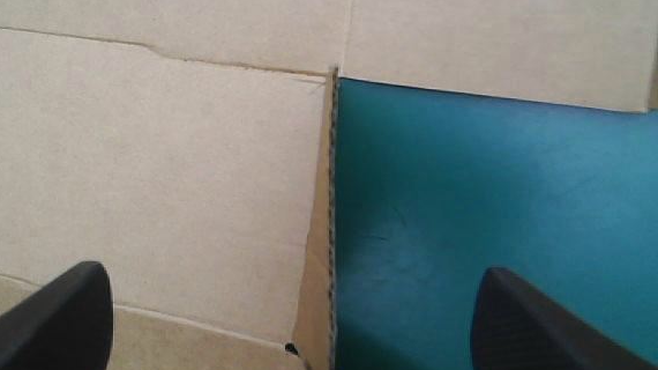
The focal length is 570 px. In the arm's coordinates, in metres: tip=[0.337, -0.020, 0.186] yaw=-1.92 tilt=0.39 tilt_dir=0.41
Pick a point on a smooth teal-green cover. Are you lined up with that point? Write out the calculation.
Smooth teal-green cover: pixel (458, 184)
Spot straight below the gripper: (362, 215)
Offset right in the image ≈ 0.035 m
Offset up in the image ≈ 0.015 m
Image right, in the arm's axes = (cos(yaw), sin(yaw)) = (cos(-1.92), sin(-1.92)) = (-0.342, -0.940)
Image up, in the arm's axes = (-sin(yaw), cos(yaw)) = (0.940, -0.342)
Move = offset right × image right + offset up × image up = 0.035 × (-0.342, -0.940) + 0.015 × (0.940, -0.342) = (0.002, -0.038) m
Target = tip + move = (0.337, -0.020) + (0.002, -0.038) = (0.339, -0.058) m
Length of the move = √(0.002² + (-0.038)²) = 0.038 m
Lined up (within 0.02 m)? 0.038 ≥ 0.02, so no
